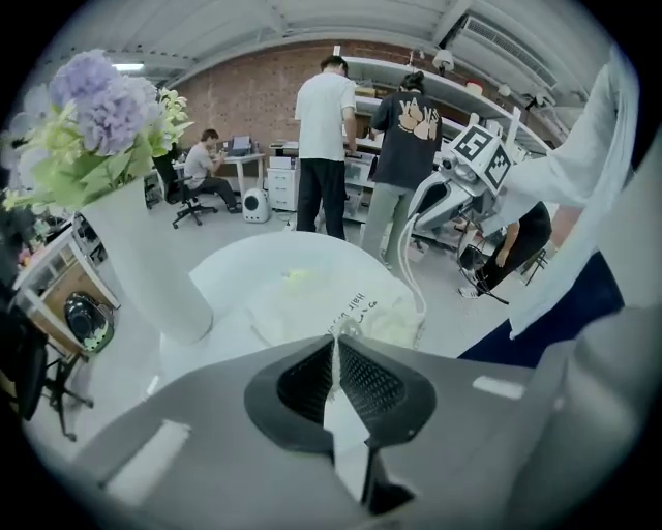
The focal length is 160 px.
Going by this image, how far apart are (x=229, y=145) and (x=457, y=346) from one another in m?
3.670

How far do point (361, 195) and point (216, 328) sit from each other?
1842mm

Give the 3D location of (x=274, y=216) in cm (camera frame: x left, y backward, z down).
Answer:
(78.7, -196.1, -57.9)

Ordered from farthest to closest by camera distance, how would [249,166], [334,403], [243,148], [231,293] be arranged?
[249,166], [243,148], [231,293], [334,403]

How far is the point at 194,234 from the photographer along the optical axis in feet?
4.920

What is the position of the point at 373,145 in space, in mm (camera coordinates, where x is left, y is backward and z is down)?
(-386, -1294, -1116)

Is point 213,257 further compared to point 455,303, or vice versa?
point 455,303

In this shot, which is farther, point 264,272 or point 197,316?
point 264,272

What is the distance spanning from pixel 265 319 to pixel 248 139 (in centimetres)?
257.4

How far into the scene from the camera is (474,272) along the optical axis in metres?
1.452

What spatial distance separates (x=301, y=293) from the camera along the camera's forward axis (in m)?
0.299

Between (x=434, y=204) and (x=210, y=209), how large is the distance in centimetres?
271.2

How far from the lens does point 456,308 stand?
111.7 centimetres

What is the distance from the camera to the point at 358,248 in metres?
0.438

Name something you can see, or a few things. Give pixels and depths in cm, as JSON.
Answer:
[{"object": "bag", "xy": [321, 304], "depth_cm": 28.3}]

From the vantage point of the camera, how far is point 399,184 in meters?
0.933

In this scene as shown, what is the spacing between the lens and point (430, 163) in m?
0.839

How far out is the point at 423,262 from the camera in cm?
156.5
